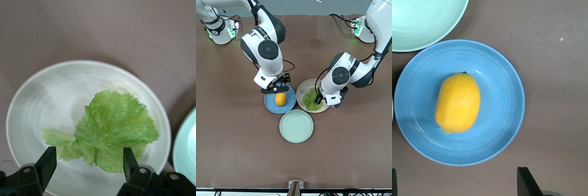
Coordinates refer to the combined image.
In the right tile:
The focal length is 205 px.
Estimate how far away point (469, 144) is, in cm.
34.5
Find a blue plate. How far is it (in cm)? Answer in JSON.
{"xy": [505, 122], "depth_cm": 33.5}
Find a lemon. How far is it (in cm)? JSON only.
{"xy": [457, 101], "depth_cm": 27.5}
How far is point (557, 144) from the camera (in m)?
0.362
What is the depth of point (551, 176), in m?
0.376
